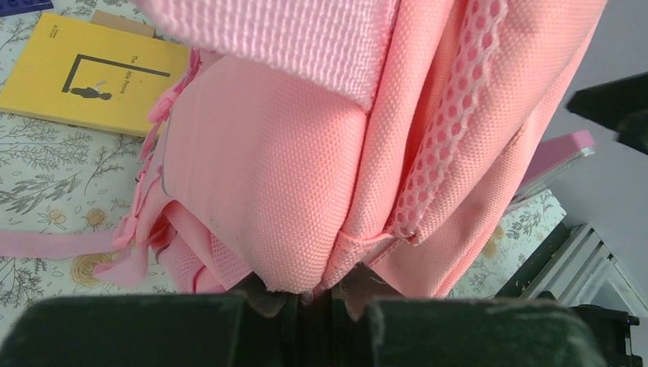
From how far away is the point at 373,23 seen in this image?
2.63 inches

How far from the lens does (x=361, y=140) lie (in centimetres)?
7.7

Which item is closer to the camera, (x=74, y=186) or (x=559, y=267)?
(x=74, y=186)

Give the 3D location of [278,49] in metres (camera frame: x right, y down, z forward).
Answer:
(-0.008, -0.023, 0.061)

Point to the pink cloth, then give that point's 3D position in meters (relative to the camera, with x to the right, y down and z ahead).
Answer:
(302, 195), at (-0.005, 0.003, 0.077)

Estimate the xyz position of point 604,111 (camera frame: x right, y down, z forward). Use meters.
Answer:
(0.174, -0.045, 0.219)

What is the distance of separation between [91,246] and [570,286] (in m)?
0.740

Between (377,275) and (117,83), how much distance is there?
0.463 m

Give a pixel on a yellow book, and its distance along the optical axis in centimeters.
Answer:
(87, 74), 43.0 centimeters

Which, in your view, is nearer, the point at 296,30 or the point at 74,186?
the point at 296,30

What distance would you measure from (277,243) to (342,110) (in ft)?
0.108

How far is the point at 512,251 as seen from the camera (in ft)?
1.982

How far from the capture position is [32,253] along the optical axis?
0.359 m

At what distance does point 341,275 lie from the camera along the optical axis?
85 millimetres

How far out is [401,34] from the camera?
0.227ft

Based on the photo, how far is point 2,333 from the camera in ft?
1.073

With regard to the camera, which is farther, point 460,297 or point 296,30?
point 460,297

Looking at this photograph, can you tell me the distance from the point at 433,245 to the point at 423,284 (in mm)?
17

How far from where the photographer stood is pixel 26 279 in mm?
350
